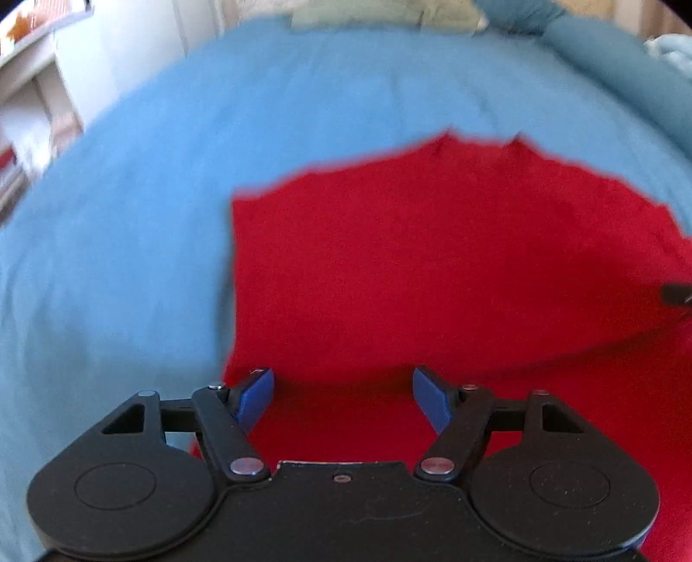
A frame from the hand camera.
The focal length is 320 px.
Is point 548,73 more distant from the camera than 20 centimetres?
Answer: yes
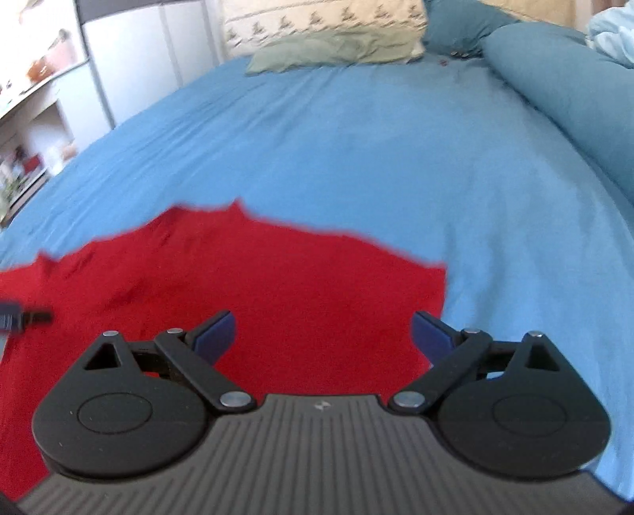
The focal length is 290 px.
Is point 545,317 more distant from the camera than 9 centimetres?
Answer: yes
